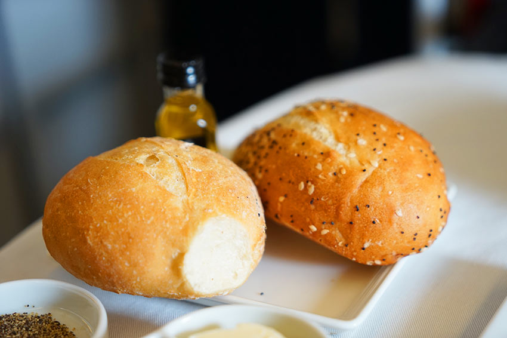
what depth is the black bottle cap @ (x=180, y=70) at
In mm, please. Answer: 337
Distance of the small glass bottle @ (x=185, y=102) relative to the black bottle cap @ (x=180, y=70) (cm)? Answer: 2.0
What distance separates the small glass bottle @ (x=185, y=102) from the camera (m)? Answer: 0.352
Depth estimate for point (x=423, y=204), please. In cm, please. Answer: 30.1
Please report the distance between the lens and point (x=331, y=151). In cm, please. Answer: 31.2
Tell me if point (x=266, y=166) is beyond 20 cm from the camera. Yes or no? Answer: Yes
